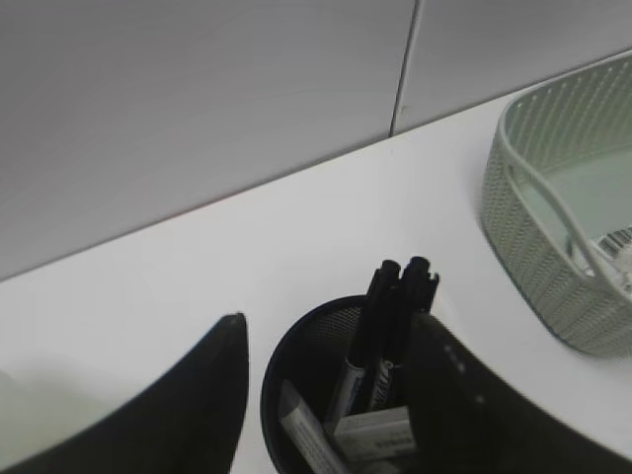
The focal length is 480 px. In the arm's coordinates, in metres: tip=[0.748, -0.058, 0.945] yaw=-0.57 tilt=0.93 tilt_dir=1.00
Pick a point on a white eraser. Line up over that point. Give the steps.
White eraser: pixel (372, 430)
Going straight down, the gripper lands at: (322, 424)
Offset right in the picture ~ 0.020 m
Offset up in the picture ~ -0.001 m
Picture right, in the arm's axes = (cos(yaw), sin(yaw)) = (cos(-0.57), sin(-0.57)) = (0.842, -0.540)
Picture up, in the arm's axes = (-sin(yaw), cos(yaw)) = (0.540, 0.842)
Move = offset right * picture right + offset up * picture up = 0.020 * (0.842, -0.540) + (-0.001) * (0.540, 0.842) = (0.016, -0.012) m
Target = tip + move = (0.748, -0.058) + (0.016, -0.012) = (0.764, -0.070) m
Distance to move = sqrt(0.016**2 + (-0.012)**2) = 0.02000 m
Already lined up (within 0.02 m)? 0.02000 >= 0.02, so no
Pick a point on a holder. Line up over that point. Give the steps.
Holder: pixel (297, 366)
Going straight down, the gripper lands at: (322, 424)
Offset right in the picture ~ -0.009 m
Offset up in the picture ~ 0.020 m
Picture right, in the arm's axes = (cos(yaw), sin(yaw)) = (cos(-0.57), sin(-0.57)) = (0.842, -0.540)
Picture up, in the arm's axes = (-sin(yaw), cos(yaw)) = (0.540, 0.842)
Move = offset right * picture right + offset up * picture up = -0.009 * (0.842, -0.540) + 0.020 * (0.540, 0.842) = (0.003, 0.022) m
Target = tip + move = (0.748, -0.058) + (0.003, 0.022) = (0.751, -0.036) m
Distance to move = sqrt(0.003**2 + 0.022**2) = 0.022 m
Already lined up (within 0.02 m)? 0.022 >= 0.02, so no
